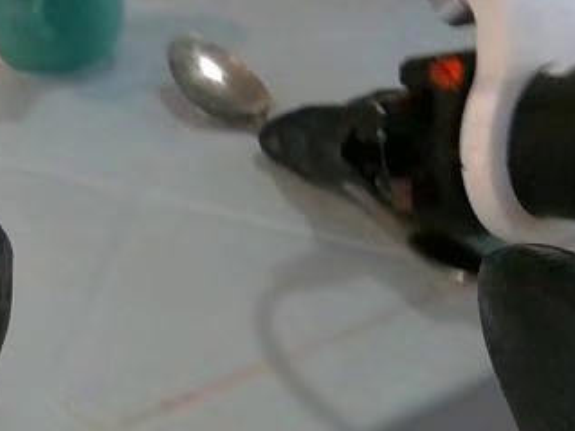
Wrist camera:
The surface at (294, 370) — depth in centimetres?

20.4

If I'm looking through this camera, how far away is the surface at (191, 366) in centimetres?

20.2

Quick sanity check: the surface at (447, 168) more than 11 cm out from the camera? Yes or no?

Yes.

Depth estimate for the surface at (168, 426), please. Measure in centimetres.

18.4

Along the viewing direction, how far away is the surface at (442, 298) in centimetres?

23.1

